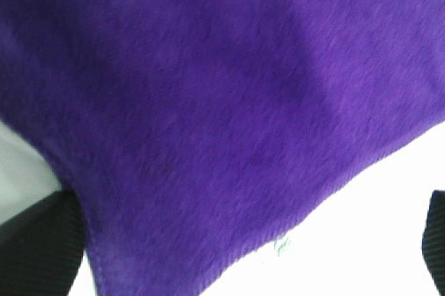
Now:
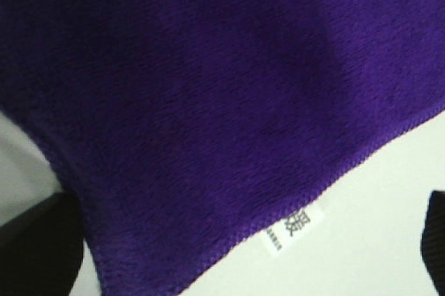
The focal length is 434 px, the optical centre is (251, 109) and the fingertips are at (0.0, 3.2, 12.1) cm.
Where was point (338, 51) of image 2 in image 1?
[318, 88]
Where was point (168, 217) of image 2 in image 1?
[167, 240]
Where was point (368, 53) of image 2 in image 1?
[344, 90]
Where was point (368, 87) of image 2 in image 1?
[345, 120]
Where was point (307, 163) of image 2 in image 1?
[293, 188]
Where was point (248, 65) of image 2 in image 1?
[238, 99]
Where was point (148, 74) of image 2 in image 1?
[147, 108]
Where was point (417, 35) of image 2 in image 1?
[386, 75]
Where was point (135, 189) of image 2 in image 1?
[137, 214]
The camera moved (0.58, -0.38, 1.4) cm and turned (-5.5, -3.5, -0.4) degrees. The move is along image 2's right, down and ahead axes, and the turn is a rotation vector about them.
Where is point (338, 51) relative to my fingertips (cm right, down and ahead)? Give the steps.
Same point in image 1: (318, 88)
Lens distortion: small, but the parallax is too slight for a reliable depth
Estimated depth ≈ 13.9 cm
Right of the camera = (x - centre x) × depth / focal length = (338 - 251) × 13.9 / 434 = 2.8 cm
Down from the camera = (y - centre y) × depth / focal length = (51 - 109) × 13.9 / 434 = -1.9 cm
Offset = (right, down, depth) - fingertips = (2.8, -1.9, 13.9) - (0.0, 3.2, 12.1) = (2.8, -5.1, 1.8) cm
Between the fingers? no
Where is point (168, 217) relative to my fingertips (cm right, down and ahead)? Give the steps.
Same point in image 1: (167, 240)
Lens distortion: small
With the camera's turn undone = (167, 240) rotated by (5.5, 3.5, 0.4) degrees = (195, 194)
Parallax in x = 195 - 168 = 27 px
Pixels from centre = 195 - 251 = -56 px
Depth = (focal length × move right - pixels from centre × move ahead) / parallax = (434 × 0.58 - (-56) × 1.4) / 27 = (251.72 - (-78.4)) / 27 = 330.12 / 27 = 12.2 cm
Right of the camera = (x - centre x) × depth / focal length = (168 - 251) × 12.2 / 434 = -2.3 cm
Down from the camera = (y - centre y) × depth / focal length = (217 - 109) × 12.2 / 434 = 3.0 cm
Offset = (right, down, depth) - fingertips = (-2.3, 3.0, 12.2) - (0.0, 3.2, 12.1) = (-2.3, -0.2, 0.1) cm
Between the fingers? maybe
